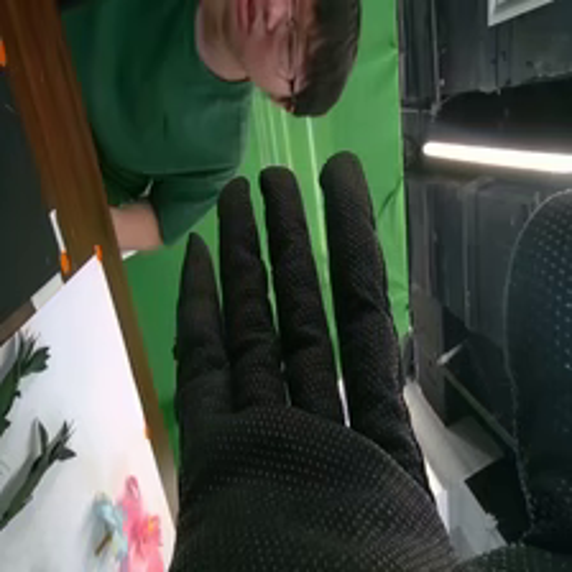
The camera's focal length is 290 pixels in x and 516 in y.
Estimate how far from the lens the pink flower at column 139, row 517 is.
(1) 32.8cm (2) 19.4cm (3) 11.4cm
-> (1) 32.8cm
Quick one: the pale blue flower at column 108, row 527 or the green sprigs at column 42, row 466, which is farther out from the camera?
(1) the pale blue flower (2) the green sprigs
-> (1) the pale blue flower
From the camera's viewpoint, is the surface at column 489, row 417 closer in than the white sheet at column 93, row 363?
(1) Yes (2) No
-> (2) No
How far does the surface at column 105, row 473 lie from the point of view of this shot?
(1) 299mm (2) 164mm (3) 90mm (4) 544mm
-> (1) 299mm
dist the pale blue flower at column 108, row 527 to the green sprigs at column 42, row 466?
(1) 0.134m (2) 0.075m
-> (2) 0.075m
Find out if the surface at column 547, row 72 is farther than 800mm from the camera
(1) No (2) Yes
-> (2) Yes
